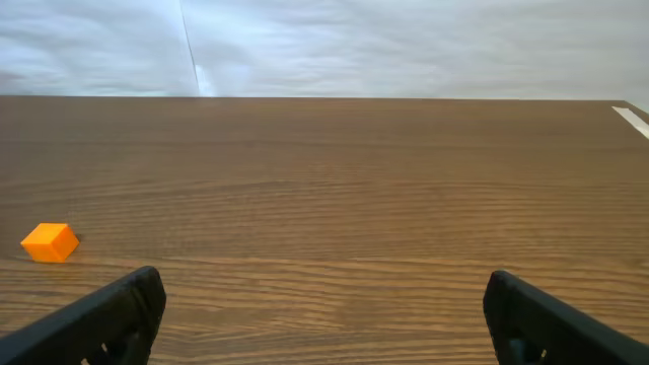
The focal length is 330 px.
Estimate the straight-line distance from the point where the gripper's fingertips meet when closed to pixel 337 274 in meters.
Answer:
0.208

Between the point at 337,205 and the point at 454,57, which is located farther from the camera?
the point at 454,57

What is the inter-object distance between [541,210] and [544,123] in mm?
244

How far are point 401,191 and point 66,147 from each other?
474mm

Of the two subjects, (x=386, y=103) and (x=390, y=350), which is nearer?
(x=390, y=350)

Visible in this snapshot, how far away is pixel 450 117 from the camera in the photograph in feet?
1.822

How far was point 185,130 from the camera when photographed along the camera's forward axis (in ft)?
1.687

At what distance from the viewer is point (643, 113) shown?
57.1cm

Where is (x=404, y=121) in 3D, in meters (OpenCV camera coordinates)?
(0.132, -0.106, 0.542)

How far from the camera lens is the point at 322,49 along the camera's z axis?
22.21 inches

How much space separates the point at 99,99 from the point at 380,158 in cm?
52.6

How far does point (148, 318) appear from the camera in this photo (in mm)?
90

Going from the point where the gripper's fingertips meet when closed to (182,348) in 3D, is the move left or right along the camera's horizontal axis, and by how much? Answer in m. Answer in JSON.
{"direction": "left", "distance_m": 0.105}

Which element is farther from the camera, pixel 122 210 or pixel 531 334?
pixel 122 210

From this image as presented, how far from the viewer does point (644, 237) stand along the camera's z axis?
0.338 meters

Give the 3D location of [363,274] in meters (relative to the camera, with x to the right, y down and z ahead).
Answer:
(0.037, 0.080, 0.301)

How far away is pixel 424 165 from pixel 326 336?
10.58 inches

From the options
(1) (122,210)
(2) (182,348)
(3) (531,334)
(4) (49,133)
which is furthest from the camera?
(4) (49,133)

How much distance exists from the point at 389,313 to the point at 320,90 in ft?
1.454

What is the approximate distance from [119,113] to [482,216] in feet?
1.901

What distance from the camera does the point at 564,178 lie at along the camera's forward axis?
41.9 cm

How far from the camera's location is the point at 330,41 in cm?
55.6

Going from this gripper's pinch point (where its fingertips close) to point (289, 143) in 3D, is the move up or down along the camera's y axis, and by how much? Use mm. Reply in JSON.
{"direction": "up", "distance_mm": 92}

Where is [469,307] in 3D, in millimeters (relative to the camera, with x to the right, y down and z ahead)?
(121, 101, 274)

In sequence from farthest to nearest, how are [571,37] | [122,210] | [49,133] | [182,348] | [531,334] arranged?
[571,37] > [49,133] > [122,210] > [182,348] > [531,334]

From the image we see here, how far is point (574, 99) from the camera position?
0.610 metres

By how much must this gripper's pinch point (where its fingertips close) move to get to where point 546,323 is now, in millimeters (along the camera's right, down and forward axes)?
(49, 0, -26)
